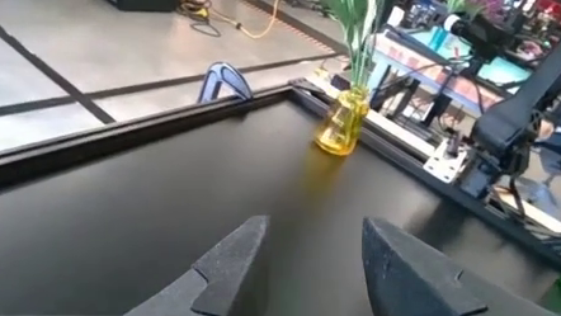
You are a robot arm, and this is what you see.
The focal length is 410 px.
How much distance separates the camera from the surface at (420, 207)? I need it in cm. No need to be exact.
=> Its depth is about 61 centimeters.
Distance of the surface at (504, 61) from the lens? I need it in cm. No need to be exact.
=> 174 centimeters from the camera.
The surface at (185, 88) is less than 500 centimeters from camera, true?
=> yes
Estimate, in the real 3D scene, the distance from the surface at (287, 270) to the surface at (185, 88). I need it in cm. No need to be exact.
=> I get 238 centimeters.
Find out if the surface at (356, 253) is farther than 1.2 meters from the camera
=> no
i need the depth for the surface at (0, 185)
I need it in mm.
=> Looks like 374 millimeters.
